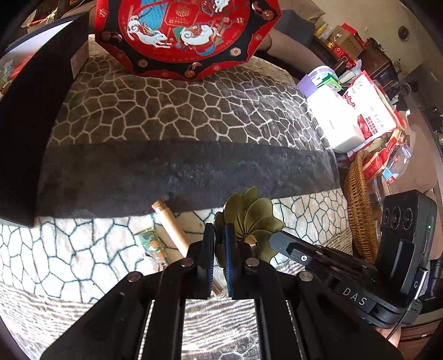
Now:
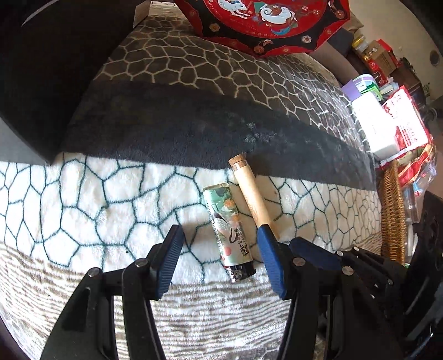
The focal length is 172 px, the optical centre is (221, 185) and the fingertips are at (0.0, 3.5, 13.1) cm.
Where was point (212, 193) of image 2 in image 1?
[140, 238]
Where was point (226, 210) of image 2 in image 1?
[152, 249]
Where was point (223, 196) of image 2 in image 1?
[149, 238]
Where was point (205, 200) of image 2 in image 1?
[137, 242]
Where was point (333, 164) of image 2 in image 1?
[275, 178]
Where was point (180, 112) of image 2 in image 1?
[112, 169]
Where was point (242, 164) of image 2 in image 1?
[161, 208]
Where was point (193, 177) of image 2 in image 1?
[127, 224]
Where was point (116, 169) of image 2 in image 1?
[75, 226]
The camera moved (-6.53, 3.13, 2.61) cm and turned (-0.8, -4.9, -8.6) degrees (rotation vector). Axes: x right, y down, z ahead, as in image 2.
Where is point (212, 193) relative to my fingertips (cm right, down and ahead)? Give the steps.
Match in image 1: (140, 238)
Lens distortion: too large to triangulate
Depth ≈ 12.8 cm
Right of the camera = (x − centre x) × depth ÷ focal length = (212 − 221) × 12.8 ÷ 172 = -0.7 cm
Down from the camera = (y − centre y) × depth ÷ focal length = (193 − 185) × 12.8 ÷ 172 = 0.6 cm
From the fingertips = (right, down, depth) − fingertips = (-0.7, 0.6, 12.8) − (0.0, 3.5, 13.1) = (-0.7, -2.9, -0.3) cm
Between the fingers? no
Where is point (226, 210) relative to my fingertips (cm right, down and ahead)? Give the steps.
Match in image 1: (152, 249)
Lens distortion: too large to triangulate
Depth ≈ 12.8 cm
Right of the camera = (x − centre x) × depth ÷ focal length = (226 − 221) × 12.8 ÷ 172 = 0.4 cm
Down from the camera = (y − centre y) × depth ÷ focal length = (210 − 185) × 12.8 ÷ 172 = 1.9 cm
From the fingertips = (right, down, depth) − fingertips = (0.4, 1.9, 12.8) − (0.0, 3.5, 13.1) = (0.4, -1.6, -0.3) cm
Between the fingers? maybe
